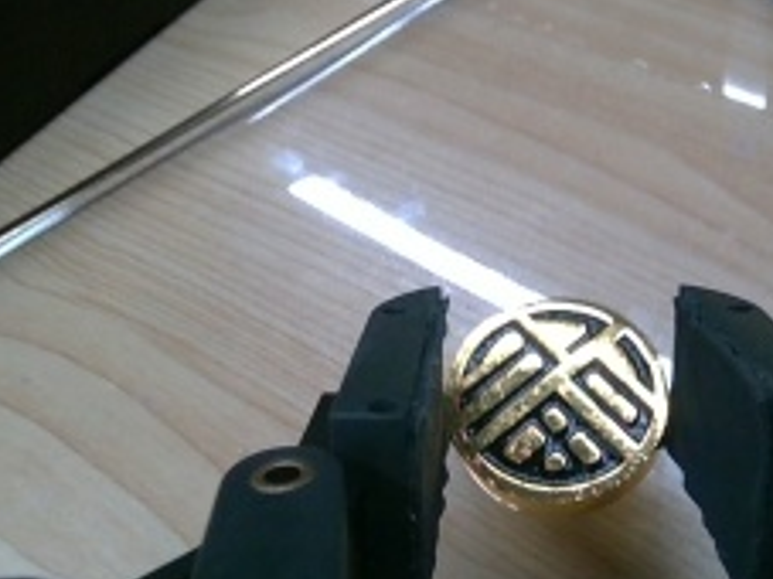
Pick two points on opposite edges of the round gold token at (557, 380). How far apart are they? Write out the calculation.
Real size ≈ 2.5 cm
Opposite edges: (554, 300), (563, 501)
Size in pixels = √((563 - 554)² + (501 - 300)²) = 201 px
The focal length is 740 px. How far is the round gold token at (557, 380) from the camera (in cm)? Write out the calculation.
Depth = focal length × real size / size in pixels = 740 × 2.5 / 201 = 9.2 cm
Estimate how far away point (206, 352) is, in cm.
15.3
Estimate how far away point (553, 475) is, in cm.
8.9
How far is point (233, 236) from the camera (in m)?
0.169
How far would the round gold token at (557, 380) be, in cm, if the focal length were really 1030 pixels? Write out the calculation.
Depth = focal length × real size / size in pixels = 1030 × 2.5 / 201 = 12.8 cm
